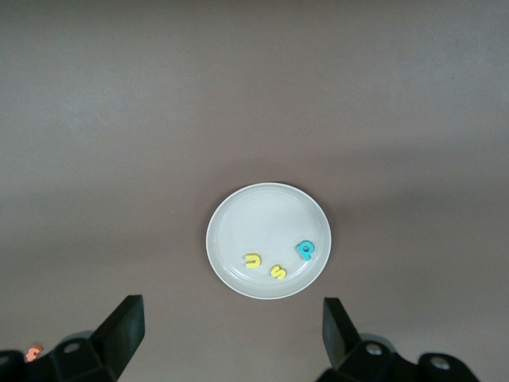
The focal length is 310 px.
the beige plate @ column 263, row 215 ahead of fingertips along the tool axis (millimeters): 332
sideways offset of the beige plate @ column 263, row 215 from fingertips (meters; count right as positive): 0.025
